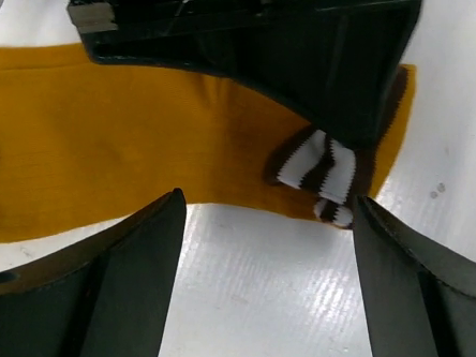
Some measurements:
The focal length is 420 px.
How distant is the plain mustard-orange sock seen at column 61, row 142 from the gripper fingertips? 12.0 cm
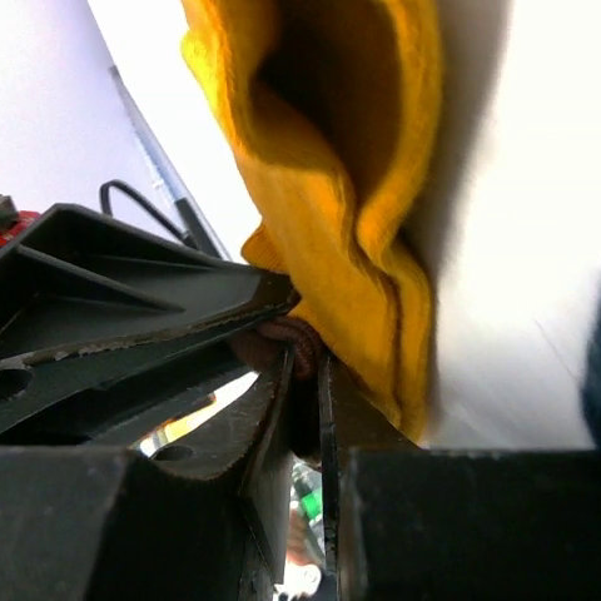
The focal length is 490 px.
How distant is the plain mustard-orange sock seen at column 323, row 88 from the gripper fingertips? 8.5 cm
